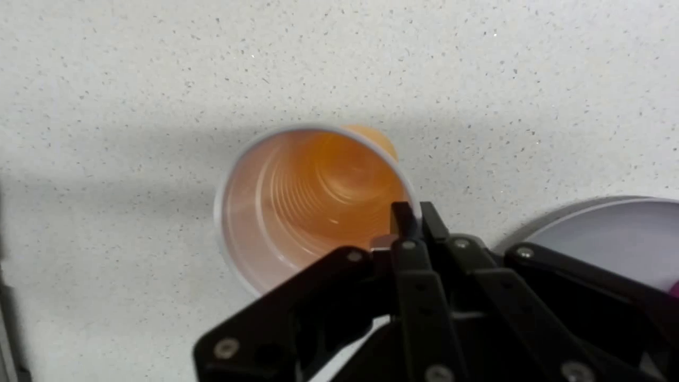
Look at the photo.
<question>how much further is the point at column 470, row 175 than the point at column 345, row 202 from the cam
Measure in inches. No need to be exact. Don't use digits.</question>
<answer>three inches</answer>
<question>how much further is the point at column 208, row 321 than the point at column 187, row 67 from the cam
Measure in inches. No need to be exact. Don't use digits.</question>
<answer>four inches</answer>
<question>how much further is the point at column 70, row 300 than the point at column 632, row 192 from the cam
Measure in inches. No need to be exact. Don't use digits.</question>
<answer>three inches</answer>
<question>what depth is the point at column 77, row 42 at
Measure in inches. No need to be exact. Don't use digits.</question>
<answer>twelve inches</answer>
